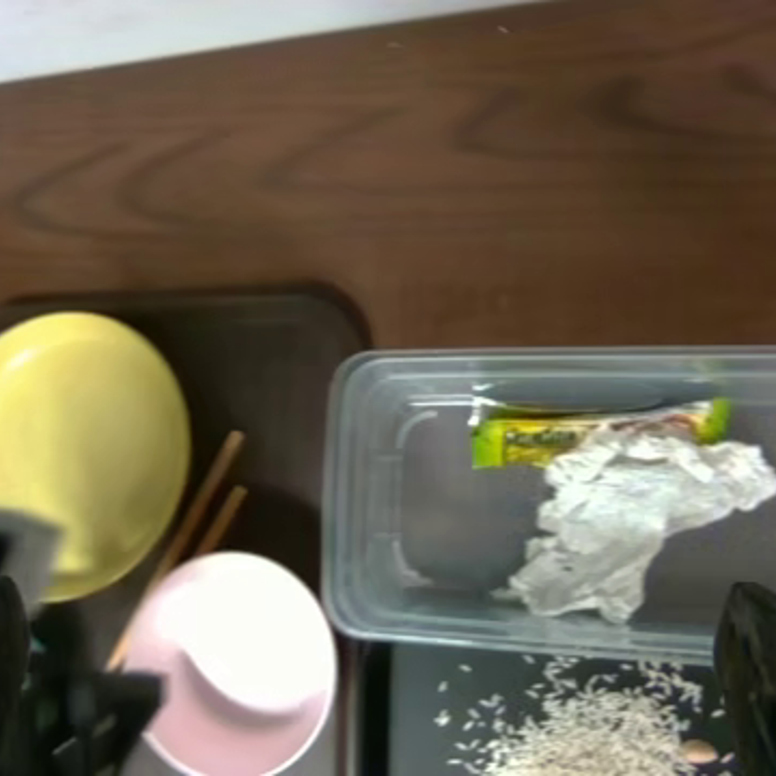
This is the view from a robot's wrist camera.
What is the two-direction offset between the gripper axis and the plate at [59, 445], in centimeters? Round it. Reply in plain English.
The sideways and vertical offset from the gripper's axis to the plate at [59, 445] is 21 cm to the left and 16 cm down.

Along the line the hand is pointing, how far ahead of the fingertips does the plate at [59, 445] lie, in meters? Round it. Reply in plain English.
Counting only the direction the gripper points, the plate at [59, 445] is ahead of the jaw tips by 0.34 m.

